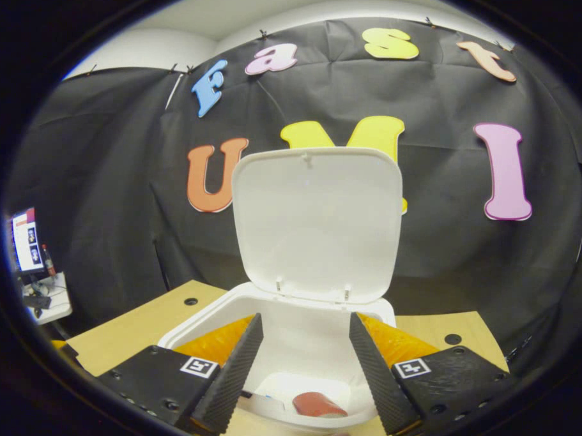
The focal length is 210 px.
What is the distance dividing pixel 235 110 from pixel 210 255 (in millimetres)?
647

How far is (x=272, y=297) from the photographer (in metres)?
0.264

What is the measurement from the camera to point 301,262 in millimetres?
248

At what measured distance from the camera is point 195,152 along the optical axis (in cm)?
76.2

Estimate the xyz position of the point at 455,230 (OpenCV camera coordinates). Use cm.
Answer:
(40.4, 3.0, 38.4)

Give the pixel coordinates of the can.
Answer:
[319,405]

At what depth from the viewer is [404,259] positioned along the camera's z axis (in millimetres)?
458

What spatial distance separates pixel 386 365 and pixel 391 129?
1.809 ft

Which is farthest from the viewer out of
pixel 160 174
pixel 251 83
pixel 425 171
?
pixel 160 174

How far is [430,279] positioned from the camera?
42.9 cm

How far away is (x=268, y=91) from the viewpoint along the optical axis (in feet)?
1.937

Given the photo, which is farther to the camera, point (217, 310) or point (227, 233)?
point (227, 233)

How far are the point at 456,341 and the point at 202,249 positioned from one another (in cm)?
96.0

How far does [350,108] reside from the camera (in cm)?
47.8

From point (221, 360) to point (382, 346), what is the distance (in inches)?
3.43

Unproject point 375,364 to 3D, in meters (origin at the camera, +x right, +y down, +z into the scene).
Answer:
(0.040, 0.082, 0.069)

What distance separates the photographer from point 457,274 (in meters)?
0.391

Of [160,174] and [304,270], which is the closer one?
[304,270]
